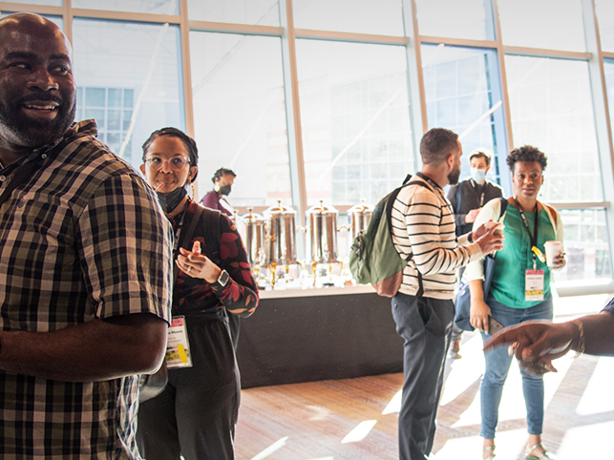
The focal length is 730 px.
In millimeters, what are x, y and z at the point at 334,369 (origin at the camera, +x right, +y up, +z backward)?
(227, -1063, -5593)

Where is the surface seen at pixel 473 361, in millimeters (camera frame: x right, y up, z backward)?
(1413, -1112, -6053)

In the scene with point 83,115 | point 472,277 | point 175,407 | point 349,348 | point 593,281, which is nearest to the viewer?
point 175,407

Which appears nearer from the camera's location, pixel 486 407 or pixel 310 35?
pixel 486 407

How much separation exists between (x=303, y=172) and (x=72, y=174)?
6.82 metres

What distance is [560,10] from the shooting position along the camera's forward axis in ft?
31.7

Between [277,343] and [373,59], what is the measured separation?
444 centimetres

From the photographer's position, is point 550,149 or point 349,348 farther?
point 550,149

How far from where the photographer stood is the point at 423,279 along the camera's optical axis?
3.18m

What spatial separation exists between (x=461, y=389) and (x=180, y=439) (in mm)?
3148

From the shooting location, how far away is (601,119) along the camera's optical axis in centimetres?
974

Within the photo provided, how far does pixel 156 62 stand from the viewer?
25.9 ft

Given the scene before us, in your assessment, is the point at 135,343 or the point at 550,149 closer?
the point at 135,343

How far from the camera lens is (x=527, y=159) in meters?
3.68

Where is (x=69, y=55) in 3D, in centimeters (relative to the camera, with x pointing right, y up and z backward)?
(-45, 34, -146)

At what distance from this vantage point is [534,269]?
11.5 feet

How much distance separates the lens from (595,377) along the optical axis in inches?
207

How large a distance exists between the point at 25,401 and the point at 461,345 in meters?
5.87

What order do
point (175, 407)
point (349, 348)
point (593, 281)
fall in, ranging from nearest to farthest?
point (175, 407) < point (349, 348) < point (593, 281)

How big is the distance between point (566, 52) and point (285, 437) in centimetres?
749

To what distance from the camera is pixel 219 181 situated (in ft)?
22.9

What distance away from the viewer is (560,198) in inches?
375

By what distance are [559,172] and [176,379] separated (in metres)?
8.21
